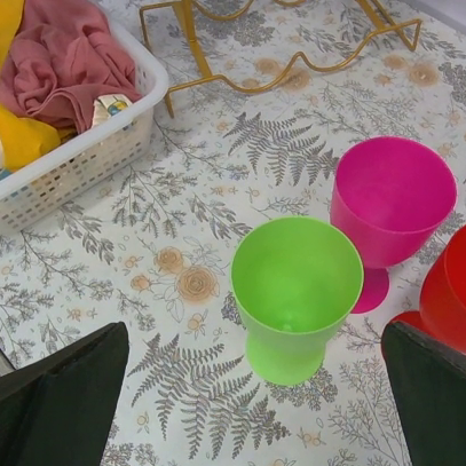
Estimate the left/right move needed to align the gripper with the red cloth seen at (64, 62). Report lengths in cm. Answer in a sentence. Lining my fingers up with the red cloth seen at (64, 62) takes a sideways move of 19.7cm left.
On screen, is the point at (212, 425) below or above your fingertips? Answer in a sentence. In the photo, the point at (212, 425) is below the fingertips.
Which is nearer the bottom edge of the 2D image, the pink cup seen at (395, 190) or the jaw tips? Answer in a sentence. The jaw tips are nearer the bottom of the 2D image than the pink cup seen at (395, 190).
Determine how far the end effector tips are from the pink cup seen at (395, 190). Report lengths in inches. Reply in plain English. Straight-line range from the fingertips to the pink cup seen at (395, 190): 10.3in.
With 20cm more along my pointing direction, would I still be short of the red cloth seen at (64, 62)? Yes
